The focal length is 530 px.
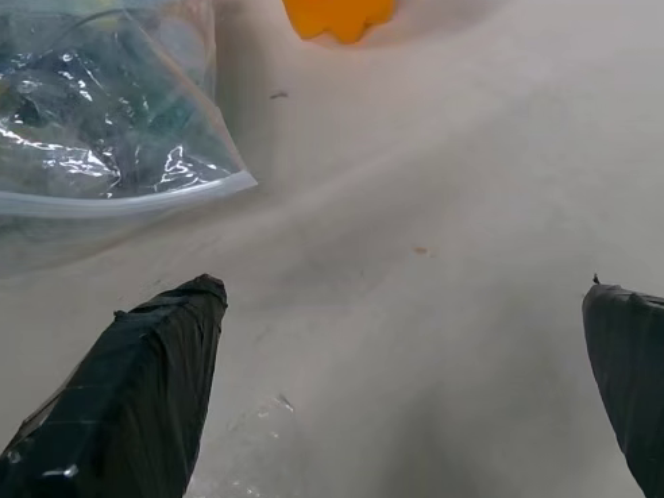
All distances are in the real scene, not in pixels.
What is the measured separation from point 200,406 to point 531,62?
226 millimetres

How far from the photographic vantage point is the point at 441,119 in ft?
0.753

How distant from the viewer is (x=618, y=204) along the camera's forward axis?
18.3 centimetres

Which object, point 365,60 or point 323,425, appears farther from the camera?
point 365,60

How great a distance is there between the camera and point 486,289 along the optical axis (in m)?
0.168

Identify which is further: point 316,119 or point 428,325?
point 316,119

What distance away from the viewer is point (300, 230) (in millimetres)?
198

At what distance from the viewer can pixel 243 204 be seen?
0.209m

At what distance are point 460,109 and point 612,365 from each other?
0.165 m

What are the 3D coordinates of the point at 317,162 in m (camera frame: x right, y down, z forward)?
(-0.005, -0.036, 0.221)

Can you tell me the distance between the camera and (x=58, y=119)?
188 millimetres

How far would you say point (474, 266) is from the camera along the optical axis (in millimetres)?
175

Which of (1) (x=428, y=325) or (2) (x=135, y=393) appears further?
(1) (x=428, y=325)

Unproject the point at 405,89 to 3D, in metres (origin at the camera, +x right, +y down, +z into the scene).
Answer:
(0.035, -0.074, 0.248)

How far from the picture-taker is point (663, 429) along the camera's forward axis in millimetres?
71

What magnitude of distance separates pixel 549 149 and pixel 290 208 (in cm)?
10.4

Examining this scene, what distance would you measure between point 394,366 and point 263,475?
0.155ft

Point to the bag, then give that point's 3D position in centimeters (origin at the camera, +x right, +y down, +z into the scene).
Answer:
(60, 81), at (-9.5, -5.9, 18.9)
